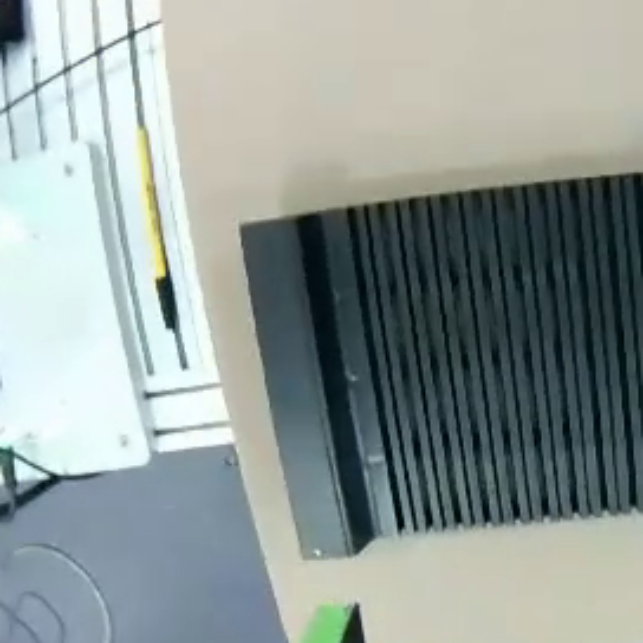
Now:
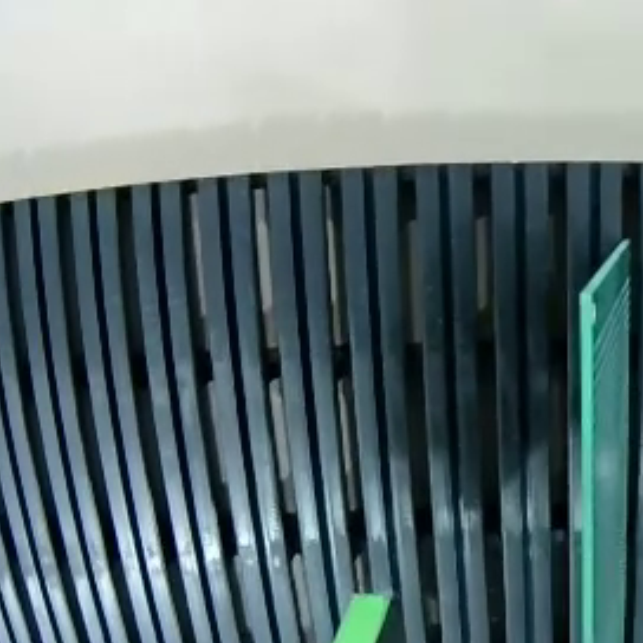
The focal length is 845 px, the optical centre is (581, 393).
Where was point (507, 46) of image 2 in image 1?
out of view
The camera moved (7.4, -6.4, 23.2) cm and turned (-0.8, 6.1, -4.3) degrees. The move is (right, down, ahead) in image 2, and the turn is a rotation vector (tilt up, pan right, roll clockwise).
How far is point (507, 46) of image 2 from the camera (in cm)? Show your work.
Same point in image 1: out of view, so can't triangulate
Estimated depth ~ 18.4 cm
